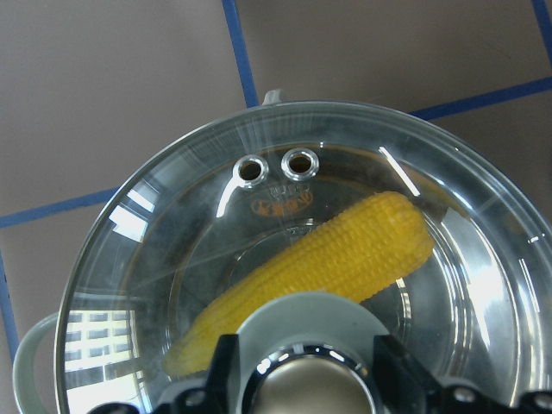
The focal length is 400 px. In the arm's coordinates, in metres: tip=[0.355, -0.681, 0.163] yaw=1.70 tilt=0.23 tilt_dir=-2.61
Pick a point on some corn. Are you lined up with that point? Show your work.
Corn: pixel (373, 245)
Spot straight below the gripper: (308, 354)
Offset right in the image ~ 0.035 m
Offset up in the image ~ 0.044 m
Image right, in the arm's axes = (cos(yaw), sin(yaw)) = (cos(1.70), sin(1.70)) = (-0.129, 0.992)
Image up, in the arm's axes = (-sin(yaw), cos(yaw)) = (-0.992, -0.129)
Move = offset right * image right + offset up * image up = 0.035 * (-0.129, 0.992) + 0.044 * (-0.992, -0.129) = (-0.048, 0.029) m
Goal = tip + move = (0.355, -0.681) + (-0.048, 0.029) = (0.307, -0.652) m
Distance to move = sqrt((-0.048)**2 + 0.029**2) = 0.056 m
Lined up (within 0.02 m)? 0.056 >= 0.02, so no
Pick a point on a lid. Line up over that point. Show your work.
Lid: pixel (123, 305)
Spot straight below the gripper: (308, 354)
Offset right in the image ~ -0.098 m
Offset up in the image ~ 0.014 m
Image right, in the arm's axes = (cos(yaw), sin(yaw)) = (cos(1.70), sin(1.70)) = (-0.129, 0.992)
Image up, in the arm's axes = (-sin(yaw), cos(yaw)) = (-0.992, -0.129)
Move = offset right * image right + offset up * image up = -0.098 * (-0.129, 0.992) + 0.014 * (-0.992, -0.129) = (-0.001, -0.099) m
Goal = tip + move = (0.355, -0.681) + (-0.001, -0.099) = (0.354, -0.780) m
Distance to move = sqrt((-0.001)**2 + (-0.099)**2) = 0.099 m
Lined up before the move (within 0.02 m)? 0.099 >= 0.02, so no
